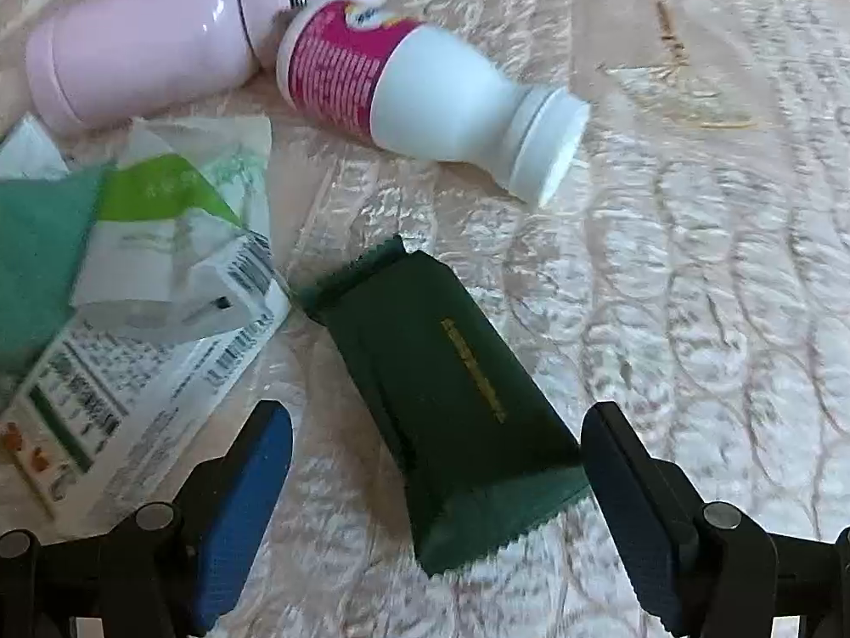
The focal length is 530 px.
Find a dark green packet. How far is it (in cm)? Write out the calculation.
Pixel: (448, 404)
Endpoints: (376, 426), (520, 364)
Size in the image = √((520 - 376)² + (426 - 364)²) = 157 px
Physical size ≈ 4.0 cm
Distance from the camera = focal length · physical size / size in the image = 530 · 4.0 / 157 = 13.5 cm
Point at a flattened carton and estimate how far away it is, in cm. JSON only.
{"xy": [117, 398], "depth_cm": 12.6}
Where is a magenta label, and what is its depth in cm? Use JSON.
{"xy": [340, 69], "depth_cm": 16.4}
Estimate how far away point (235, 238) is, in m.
0.129
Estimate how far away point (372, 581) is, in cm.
12.5
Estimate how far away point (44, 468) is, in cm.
11.6
